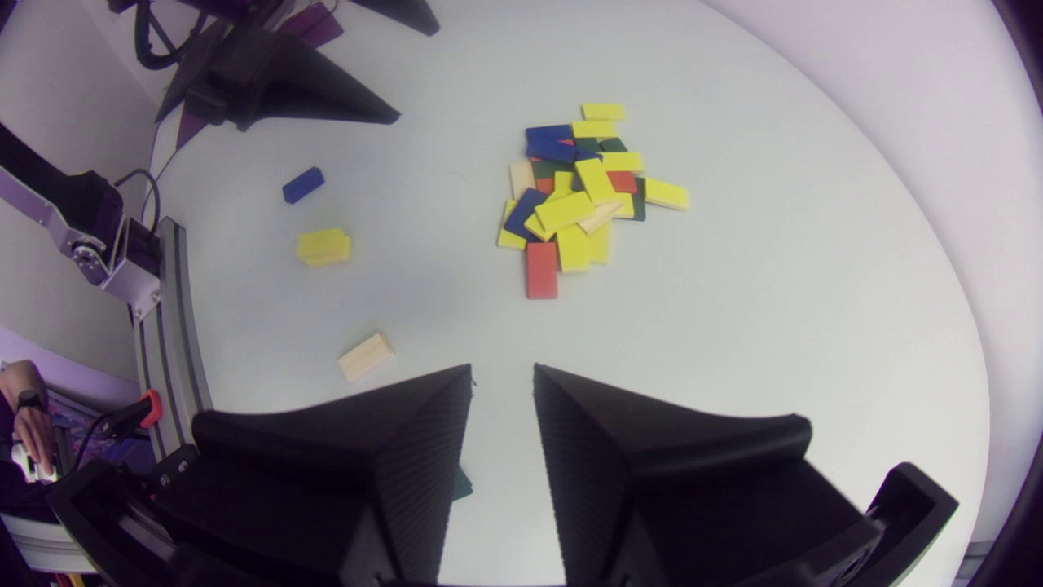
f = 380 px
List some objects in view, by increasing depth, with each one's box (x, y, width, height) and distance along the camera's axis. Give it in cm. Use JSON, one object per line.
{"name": "yellow block", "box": [535, 192, 59, 39], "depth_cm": 27.4}
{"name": "red block", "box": [526, 242, 31, 57], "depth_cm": 27.4}
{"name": "yellow block", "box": [557, 225, 33, 48], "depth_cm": 27.5}
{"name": "yellow block", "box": [578, 201, 42, 33], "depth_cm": 27.8}
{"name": "yellow block", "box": [588, 223, 23, 41], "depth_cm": 28.0}
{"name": "yellow block", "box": [574, 158, 41, 47], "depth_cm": 28.0}
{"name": "yellow block", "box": [497, 200, 29, 50], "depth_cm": 28.8}
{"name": "blue block", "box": [504, 188, 44, 54], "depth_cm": 29.1}
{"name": "yellow block", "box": [645, 179, 44, 31], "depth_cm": 29.1}
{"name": "red block", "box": [606, 171, 31, 23], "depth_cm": 29.6}
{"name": "yellow block", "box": [600, 152, 44, 20], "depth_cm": 30.2}
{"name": "blue block", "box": [526, 138, 51, 26], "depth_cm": 31.3}
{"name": "yellow block", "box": [509, 161, 26, 39], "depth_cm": 31.3}
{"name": "blue block", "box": [283, 166, 41, 38], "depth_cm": 32.6}
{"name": "yellow block", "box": [571, 121, 47, 18], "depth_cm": 32.8}
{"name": "blue block", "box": [526, 124, 47, 18], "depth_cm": 32.8}
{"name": "yellow block", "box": [581, 104, 44, 17], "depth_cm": 33.8}

